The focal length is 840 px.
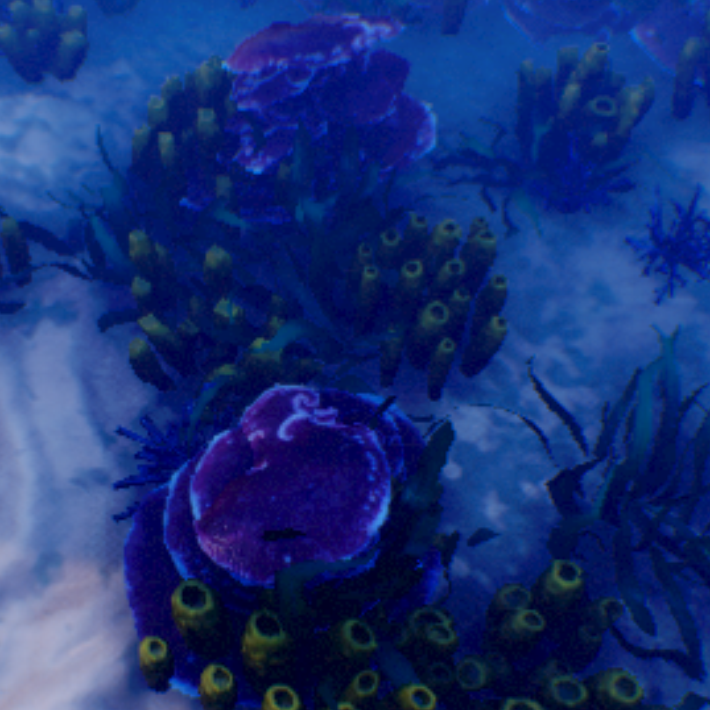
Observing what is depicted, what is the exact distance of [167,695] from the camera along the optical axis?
11.8 feet

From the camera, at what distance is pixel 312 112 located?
5389mm

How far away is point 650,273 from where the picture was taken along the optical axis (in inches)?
220

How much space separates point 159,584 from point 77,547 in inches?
22.7

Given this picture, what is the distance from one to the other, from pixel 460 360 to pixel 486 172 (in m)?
1.70

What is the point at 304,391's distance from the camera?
3.89 m

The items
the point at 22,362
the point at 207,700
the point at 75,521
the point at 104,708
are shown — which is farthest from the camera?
the point at 22,362

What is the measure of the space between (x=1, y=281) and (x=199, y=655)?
2.58m

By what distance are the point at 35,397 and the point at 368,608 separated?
2.26m

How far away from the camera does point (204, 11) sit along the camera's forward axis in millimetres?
7400

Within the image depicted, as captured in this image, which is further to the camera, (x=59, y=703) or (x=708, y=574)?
(x=708, y=574)

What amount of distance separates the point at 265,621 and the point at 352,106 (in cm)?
338

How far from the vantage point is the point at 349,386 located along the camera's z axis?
4522mm

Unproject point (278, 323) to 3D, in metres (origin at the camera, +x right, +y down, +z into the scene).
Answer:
(-0.44, -0.15, 4.62)

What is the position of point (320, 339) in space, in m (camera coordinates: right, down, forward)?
(-0.23, -0.07, 5.01)

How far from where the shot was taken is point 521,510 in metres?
4.49

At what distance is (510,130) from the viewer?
6.12m

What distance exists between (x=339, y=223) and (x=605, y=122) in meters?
2.33

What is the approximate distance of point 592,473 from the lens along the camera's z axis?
465 centimetres

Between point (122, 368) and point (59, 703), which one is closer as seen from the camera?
point (59, 703)

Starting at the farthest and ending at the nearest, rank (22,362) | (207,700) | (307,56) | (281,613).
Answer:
(307,56) → (22,362) → (207,700) → (281,613)

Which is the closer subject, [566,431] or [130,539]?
[130,539]

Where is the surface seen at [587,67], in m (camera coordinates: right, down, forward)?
(1.45, -1.82, 6.07)
